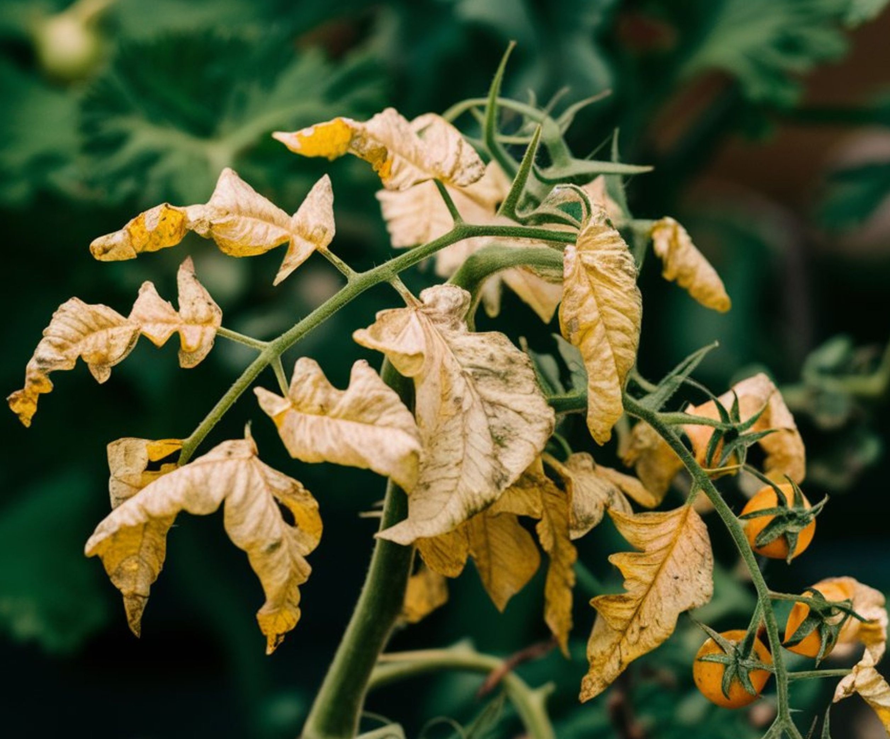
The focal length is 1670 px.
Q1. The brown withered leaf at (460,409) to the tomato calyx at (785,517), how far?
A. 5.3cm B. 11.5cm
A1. B. 11.5cm

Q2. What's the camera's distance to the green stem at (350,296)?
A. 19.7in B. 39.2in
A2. A. 19.7in

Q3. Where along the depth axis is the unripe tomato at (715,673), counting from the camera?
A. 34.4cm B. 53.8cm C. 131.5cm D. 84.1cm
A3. B. 53.8cm

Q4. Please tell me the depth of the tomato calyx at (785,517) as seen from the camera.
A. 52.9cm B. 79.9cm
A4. A. 52.9cm

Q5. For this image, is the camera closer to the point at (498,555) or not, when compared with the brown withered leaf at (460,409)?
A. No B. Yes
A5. A. No

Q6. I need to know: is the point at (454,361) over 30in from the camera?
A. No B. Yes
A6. A. No

